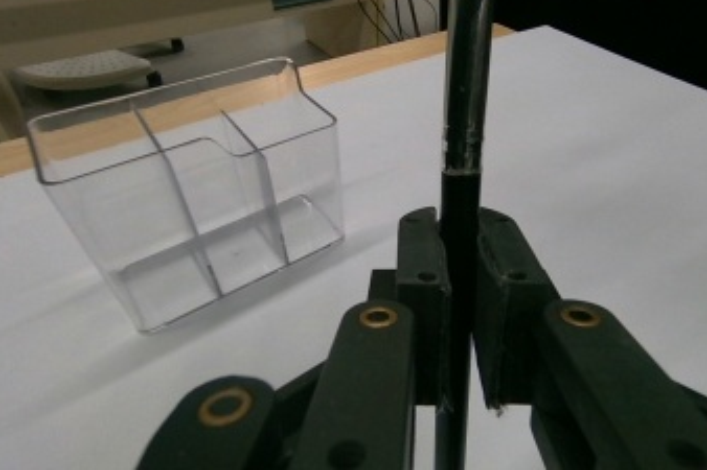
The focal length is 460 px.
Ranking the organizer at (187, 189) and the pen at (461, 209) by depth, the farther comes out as the organizer.
